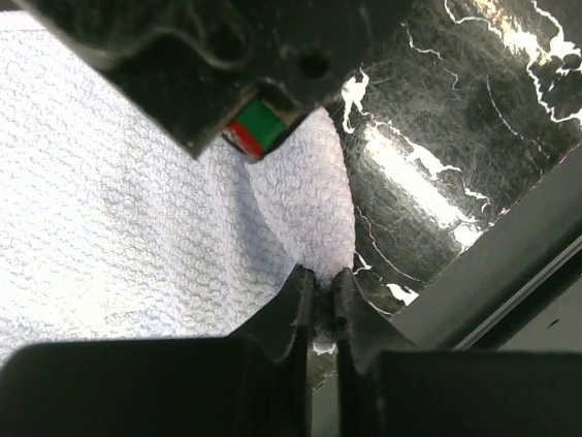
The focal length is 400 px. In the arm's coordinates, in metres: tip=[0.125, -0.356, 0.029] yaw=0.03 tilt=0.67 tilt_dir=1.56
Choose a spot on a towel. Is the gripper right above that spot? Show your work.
Towel: pixel (131, 239)
Spot straight below the gripper: (326, 279)
Gap right in the picture ~ -0.077 m
Gap up in the picture ~ 0.011 m
Picture right, in the arm's axes = (cos(yaw), sin(yaw)) = (cos(0.03), sin(0.03)) = (1.000, 0.030)
Picture up, in the arm's axes = (-sin(yaw), cos(yaw)) = (-0.030, 1.000)
Move = gap right * picture right + gap up * picture up = -0.077 * (1.000, 0.030) + 0.011 * (-0.030, 1.000) = (-0.077, 0.009) m
New position = tip + move = (0.125, -0.356) + (-0.077, 0.009) = (0.048, -0.347) m
Length of the move = sqrt((-0.077)**2 + 0.009**2) = 0.078 m
Lined up (within 0.02 m)? 0.078 >= 0.02, so no
